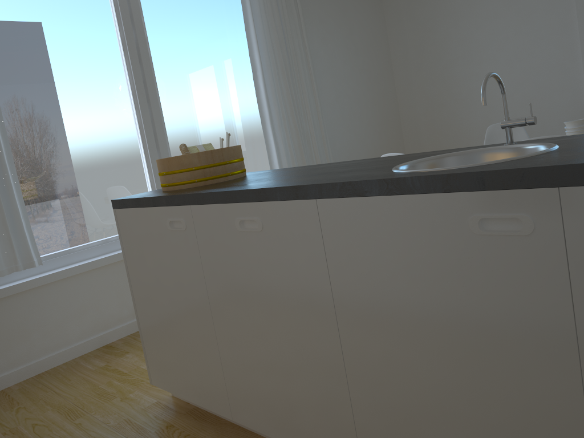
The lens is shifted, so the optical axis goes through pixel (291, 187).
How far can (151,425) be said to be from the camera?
212 cm

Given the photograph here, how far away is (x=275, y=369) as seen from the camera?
1614 mm

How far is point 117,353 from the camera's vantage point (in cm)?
299

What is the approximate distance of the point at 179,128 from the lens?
12.3 ft

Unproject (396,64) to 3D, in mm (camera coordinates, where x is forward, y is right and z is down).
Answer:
(5596, 1160, -1363)

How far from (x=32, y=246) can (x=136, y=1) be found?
1.80 metres

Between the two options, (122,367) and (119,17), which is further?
(119,17)

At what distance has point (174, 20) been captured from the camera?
149 inches

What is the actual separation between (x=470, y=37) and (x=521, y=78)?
2.12 feet

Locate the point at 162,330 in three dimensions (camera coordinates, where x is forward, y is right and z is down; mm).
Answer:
(2092, -535, 594)

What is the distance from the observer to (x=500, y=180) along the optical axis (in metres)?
0.99

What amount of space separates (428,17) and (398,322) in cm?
466

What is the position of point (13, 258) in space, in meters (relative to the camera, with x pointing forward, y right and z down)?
(2.73, -1.51, 0.38)

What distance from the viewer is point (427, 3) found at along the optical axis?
521cm

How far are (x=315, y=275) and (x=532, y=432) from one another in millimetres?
619

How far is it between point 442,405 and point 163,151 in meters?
2.85

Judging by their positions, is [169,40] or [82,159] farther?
[169,40]

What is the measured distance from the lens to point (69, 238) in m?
3.16

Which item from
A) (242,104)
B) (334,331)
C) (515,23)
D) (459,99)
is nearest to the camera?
(334,331)

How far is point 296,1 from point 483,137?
2.28 metres

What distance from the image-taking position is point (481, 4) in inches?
191

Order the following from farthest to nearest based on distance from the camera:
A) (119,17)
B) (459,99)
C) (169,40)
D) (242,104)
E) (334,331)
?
(459,99) → (242,104) → (169,40) → (119,17) → (334,331)

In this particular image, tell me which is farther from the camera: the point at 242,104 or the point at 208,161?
the point at 242,104
